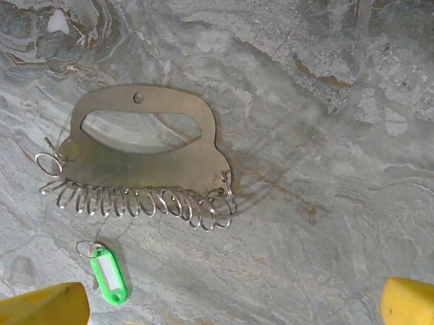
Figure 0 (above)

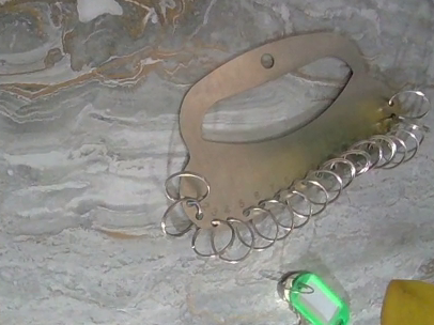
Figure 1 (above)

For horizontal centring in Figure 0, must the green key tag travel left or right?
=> Right
